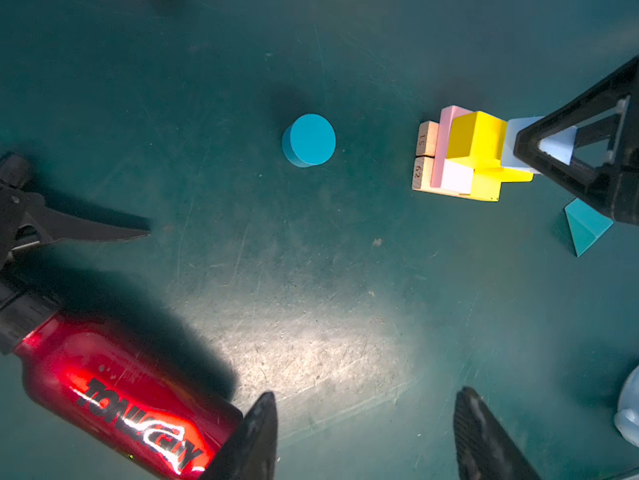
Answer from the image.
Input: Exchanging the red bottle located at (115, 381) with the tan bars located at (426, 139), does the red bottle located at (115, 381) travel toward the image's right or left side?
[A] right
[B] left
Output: A
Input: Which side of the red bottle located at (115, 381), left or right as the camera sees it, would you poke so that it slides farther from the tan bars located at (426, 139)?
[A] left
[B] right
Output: B
